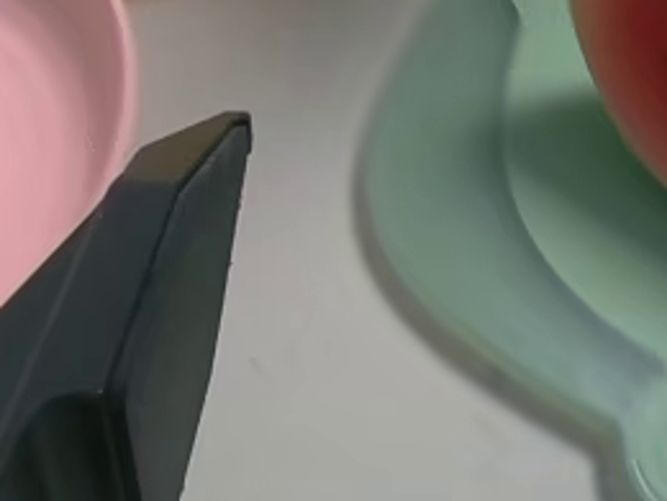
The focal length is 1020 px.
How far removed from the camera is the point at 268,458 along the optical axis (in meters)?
0.224

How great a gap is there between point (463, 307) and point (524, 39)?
8.2 cm

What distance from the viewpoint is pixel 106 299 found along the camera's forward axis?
3.60 inches

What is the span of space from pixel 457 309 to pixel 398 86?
0.223 ft

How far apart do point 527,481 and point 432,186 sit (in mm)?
76

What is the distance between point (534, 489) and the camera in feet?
0.693

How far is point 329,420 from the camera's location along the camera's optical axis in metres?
0.226

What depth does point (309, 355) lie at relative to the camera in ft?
0.767

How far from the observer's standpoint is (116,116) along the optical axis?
0.811 ft

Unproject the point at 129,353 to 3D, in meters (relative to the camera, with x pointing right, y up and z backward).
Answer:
(-0.016, -0.008, -0.087)

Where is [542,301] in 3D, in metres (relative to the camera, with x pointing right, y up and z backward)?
(0.048, -0.012, -0.231)

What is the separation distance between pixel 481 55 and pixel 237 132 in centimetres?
16.1

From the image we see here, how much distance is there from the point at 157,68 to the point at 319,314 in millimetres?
91

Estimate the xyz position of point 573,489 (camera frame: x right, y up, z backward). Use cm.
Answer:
(4.9, -4.8, -21.0)

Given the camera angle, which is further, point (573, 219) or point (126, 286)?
point (573, 219)

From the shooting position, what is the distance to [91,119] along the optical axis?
0.264 metres

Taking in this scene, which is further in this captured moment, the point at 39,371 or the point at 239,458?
the point at 239,458

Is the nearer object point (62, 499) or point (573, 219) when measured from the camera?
point (62, 499)

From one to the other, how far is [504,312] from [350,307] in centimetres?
3.5

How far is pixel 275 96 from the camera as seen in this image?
27.3cm

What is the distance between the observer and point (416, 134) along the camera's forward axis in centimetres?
25.9
